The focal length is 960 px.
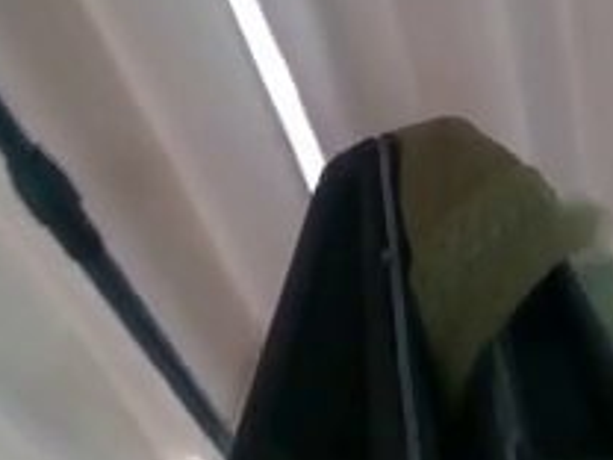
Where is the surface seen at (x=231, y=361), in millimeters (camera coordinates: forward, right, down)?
(1166, -89, 155)

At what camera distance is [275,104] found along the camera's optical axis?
32.43 inches

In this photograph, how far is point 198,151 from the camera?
89.8cm

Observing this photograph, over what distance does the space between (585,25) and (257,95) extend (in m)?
0.306

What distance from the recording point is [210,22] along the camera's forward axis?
2.473 feet

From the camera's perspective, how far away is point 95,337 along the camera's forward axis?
109.4 cm

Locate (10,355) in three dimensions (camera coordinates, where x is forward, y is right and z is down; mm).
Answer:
(1013, -304, 128)

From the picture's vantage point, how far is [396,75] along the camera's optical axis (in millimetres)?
857

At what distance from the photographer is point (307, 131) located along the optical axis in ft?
2.795

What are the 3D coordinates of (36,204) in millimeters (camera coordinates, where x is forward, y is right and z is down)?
(613, -168, -16)

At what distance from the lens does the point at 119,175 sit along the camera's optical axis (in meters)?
0.898

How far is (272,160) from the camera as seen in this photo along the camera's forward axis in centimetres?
88.1

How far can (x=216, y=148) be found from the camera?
2.917 feet
